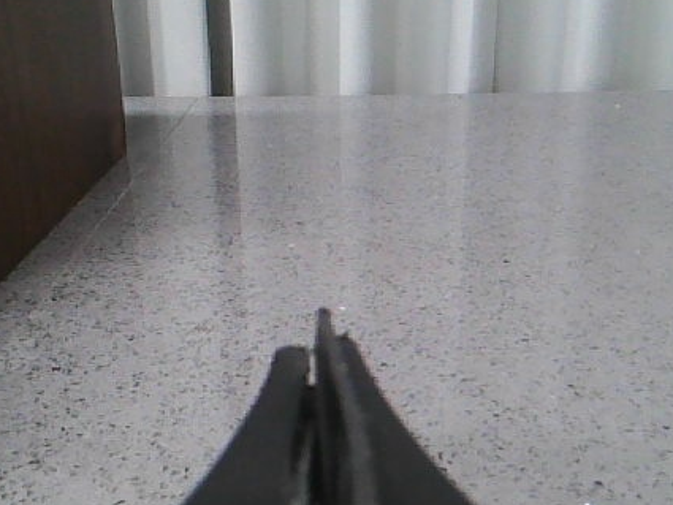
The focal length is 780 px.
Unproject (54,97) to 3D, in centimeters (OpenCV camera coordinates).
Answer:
(-16.7, -9.2, 45.1)

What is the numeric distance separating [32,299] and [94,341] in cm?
5.5

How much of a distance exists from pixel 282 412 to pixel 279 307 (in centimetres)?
28.3

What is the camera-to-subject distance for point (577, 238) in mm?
449

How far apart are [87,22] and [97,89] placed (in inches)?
1.82

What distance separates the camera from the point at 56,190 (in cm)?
46.1

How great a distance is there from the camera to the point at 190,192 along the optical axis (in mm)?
523

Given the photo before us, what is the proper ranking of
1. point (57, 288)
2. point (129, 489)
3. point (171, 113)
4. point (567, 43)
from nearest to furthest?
point (129, 489) < point (57, 288) < point (171, 113) < point (567, 43)

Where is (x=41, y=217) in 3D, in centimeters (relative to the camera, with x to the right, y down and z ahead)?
(-16.9, -2.0, 44.1)

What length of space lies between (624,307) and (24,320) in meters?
0.279

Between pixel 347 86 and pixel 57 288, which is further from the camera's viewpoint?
pixel 347 86

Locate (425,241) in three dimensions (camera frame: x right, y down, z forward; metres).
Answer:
(0.050, -0.006, 0.444)

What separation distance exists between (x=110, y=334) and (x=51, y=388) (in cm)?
4.3

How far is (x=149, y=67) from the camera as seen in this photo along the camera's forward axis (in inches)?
30.92

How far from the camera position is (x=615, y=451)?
28.1 centimetres

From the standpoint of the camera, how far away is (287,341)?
0.346 m

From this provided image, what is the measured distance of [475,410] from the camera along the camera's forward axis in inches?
11.84

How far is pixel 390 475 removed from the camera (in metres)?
0.080

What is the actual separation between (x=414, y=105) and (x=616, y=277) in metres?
0.387

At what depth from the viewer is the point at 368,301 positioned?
380mm

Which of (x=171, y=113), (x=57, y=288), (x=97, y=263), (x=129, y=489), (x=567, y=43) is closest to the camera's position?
(x=129, y=489)

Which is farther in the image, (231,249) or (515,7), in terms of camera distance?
(515,7)

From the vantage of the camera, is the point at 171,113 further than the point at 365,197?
Yes
